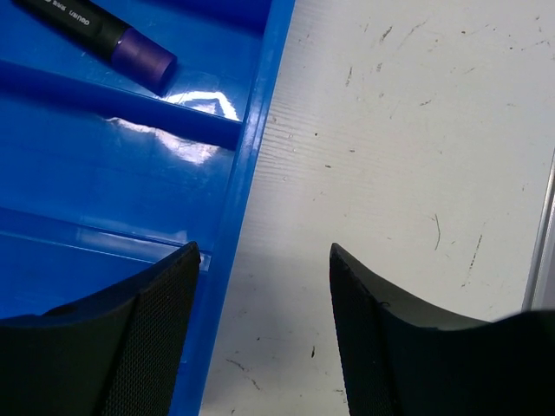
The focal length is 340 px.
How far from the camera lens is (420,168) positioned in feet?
0.858

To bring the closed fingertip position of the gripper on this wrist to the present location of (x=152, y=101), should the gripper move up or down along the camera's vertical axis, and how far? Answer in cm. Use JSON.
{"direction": "up", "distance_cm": 7.6}

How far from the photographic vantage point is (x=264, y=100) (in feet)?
0.517

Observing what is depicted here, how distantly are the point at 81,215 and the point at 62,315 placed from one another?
0.568 ft

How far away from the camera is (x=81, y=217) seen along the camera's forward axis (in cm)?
22.3

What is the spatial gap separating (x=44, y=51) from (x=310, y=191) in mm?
198

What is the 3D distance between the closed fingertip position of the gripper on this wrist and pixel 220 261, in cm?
2.3

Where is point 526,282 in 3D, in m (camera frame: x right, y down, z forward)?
(0.209, 0.059, 0.282)

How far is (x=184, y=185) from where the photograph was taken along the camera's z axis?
0.760 ft

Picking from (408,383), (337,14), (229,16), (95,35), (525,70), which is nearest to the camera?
(408,383)

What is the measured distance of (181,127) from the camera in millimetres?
219

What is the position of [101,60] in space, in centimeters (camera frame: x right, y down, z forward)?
(-11.5, -10.0, 22.0)

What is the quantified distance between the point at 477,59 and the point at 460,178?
3.73 inches

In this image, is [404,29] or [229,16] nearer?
[229,16]

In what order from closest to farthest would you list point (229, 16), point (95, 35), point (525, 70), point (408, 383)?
1. point (408, 383)
2. point (95, 35)
3. point (229, 16)
4. point (525, 70)

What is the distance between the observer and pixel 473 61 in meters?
0.263

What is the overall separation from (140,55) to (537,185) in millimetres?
317

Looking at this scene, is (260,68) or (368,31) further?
(368,31)

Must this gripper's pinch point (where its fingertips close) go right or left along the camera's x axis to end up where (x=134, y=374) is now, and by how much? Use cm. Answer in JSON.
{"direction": "left", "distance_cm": 2.9}

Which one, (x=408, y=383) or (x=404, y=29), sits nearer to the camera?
(x=408, y=383)

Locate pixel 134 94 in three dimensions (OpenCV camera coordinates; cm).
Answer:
(-7.5, -6.2, 17.6)

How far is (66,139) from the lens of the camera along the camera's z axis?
219mm

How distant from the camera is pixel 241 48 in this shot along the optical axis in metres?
0.232

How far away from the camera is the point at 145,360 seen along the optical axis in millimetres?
89

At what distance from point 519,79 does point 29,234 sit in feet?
1.183

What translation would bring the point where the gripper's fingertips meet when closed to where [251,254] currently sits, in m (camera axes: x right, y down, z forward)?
(-0.012, 0.013, 0.096)

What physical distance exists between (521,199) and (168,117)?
280 millimetres
